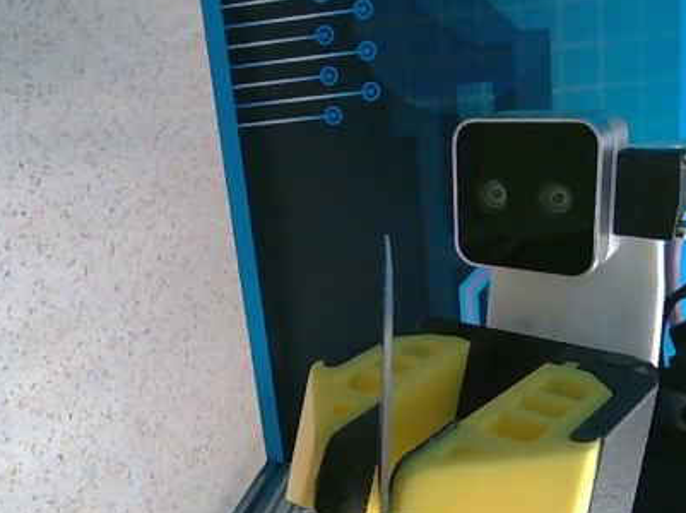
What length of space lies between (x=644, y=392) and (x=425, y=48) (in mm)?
538

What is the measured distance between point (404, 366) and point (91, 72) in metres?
0.341

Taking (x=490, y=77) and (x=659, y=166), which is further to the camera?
(x=490, y=77)

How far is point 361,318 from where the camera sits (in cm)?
68.7

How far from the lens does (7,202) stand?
339 millimetres

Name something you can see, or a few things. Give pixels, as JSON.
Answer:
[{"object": "edge-on card", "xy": [385, 366]}]

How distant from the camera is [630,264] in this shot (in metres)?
0.178

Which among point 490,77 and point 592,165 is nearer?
point 592,165

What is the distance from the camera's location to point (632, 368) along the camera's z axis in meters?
0.153

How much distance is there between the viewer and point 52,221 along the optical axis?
1.217 ft

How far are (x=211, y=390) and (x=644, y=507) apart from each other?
43.1cm

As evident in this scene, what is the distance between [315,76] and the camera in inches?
25.76

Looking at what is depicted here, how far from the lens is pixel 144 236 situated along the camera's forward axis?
467 mm

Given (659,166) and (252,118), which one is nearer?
(659,166)

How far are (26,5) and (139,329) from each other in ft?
0.654

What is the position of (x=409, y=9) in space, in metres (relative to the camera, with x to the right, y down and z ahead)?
(0.062, -0.225, 0.628)

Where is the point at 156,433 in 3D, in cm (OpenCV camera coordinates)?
(-12.9, 12.3, 45.7)

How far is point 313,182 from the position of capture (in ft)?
2.204
